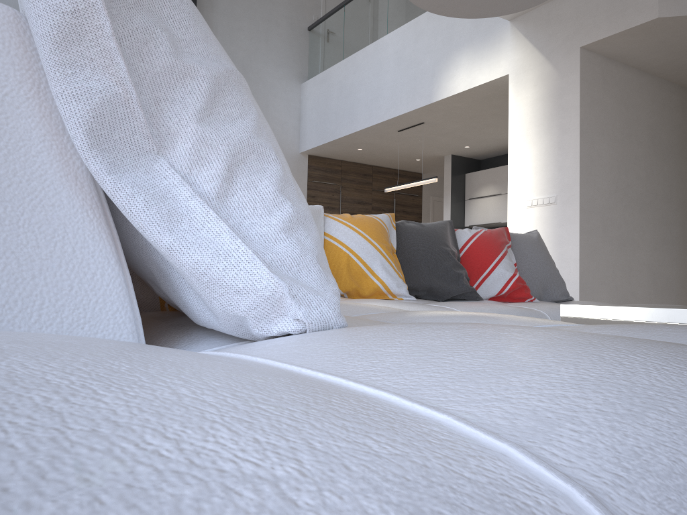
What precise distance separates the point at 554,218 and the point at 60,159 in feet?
16.0

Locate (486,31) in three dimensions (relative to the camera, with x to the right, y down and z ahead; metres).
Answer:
(1.39, -2.18, 5.75)

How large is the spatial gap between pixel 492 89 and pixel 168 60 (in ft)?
19.1

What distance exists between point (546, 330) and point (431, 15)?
21.8ft

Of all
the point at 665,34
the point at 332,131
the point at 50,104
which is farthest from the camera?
the point at 332,131

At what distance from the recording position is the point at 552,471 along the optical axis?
0.62 feet

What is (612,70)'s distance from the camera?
5.09m

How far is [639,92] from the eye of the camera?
530 centimetres

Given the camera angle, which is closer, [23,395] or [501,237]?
[23,395]

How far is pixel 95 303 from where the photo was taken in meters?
0.55

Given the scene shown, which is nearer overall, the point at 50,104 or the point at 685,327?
the point at 50,104

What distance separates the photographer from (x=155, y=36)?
542 millimetres

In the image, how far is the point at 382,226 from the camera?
2634mm

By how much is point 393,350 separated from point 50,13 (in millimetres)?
392

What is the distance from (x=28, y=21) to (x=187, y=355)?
371 millimetres

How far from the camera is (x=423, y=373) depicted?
0.31 m

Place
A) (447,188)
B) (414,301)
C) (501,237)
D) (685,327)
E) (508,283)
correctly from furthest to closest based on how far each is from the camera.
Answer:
(447,188), (501,237), (508,283), (414,301), (685,327)

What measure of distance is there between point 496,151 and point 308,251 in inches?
329

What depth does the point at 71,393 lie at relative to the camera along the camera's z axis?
0.60ft

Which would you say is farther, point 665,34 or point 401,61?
point 401,61

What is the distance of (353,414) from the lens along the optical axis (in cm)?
22

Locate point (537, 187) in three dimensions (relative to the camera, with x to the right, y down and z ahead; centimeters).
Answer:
(168, -61, 515)

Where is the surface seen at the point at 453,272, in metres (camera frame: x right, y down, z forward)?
(0.50, 0.07, 2.68)
